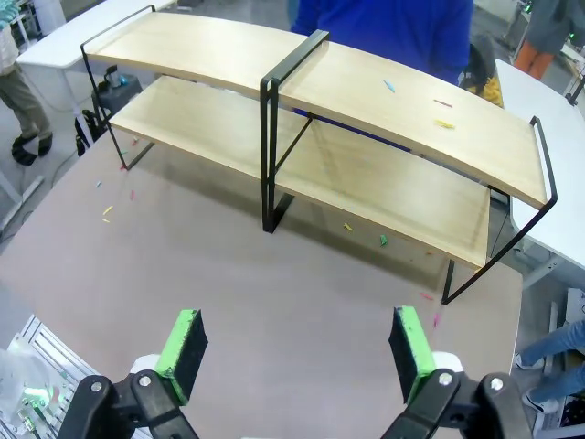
distance the spot at (462, 32) to the spot at (26, 137) (centimetres): 270.1
direct distance the spot at (408, 426)–the spot at (324, 114) (centimetres): 38.8
the spot at (321, 246) depth (centimetres): 68.7
the spot at (467, 179) observed depth (centimetres): 60.8
estimated depth of the spot at (324, 114) (centimetres): 40.7
camera proximity the spot at (408, 426) vs the spot at (477, 364): spot at (408, 426)
depth at the spot at (462, 32) (centimetres): 57.2
the spot at (26, 137) depth from viewpoint (centimetres): 184.4
